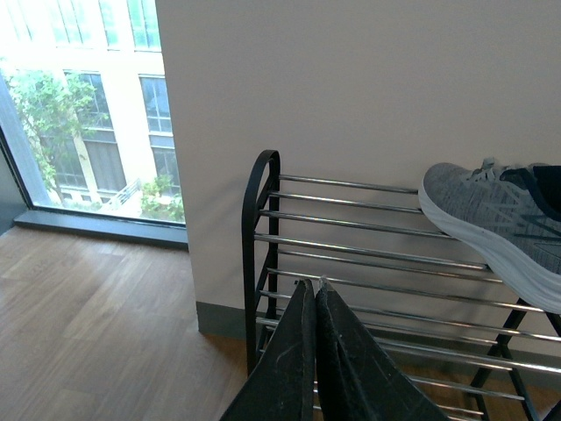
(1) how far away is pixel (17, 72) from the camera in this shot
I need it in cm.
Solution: ~100.4 centimeters
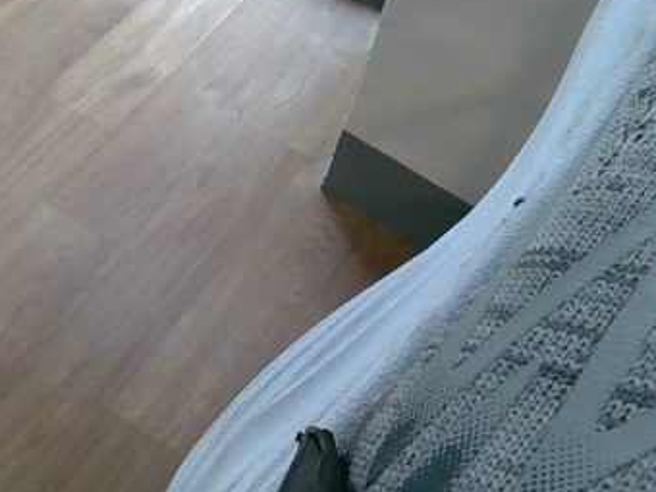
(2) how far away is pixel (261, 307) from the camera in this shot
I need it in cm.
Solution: ~79.7 centimeters
